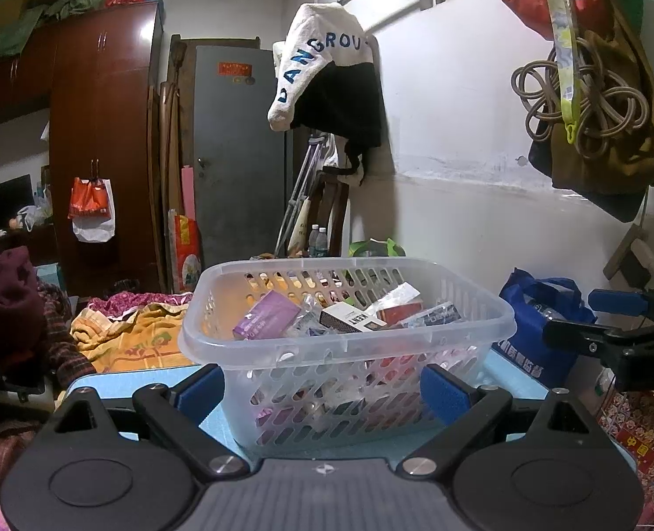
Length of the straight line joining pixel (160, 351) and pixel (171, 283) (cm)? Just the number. 172.1
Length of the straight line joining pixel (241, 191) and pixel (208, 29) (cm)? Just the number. 155.7
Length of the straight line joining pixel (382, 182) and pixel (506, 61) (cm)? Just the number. 76.7
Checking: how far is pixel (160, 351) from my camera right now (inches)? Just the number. 30.9
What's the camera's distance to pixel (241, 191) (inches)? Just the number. 101.3
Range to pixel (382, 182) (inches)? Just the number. 54.0
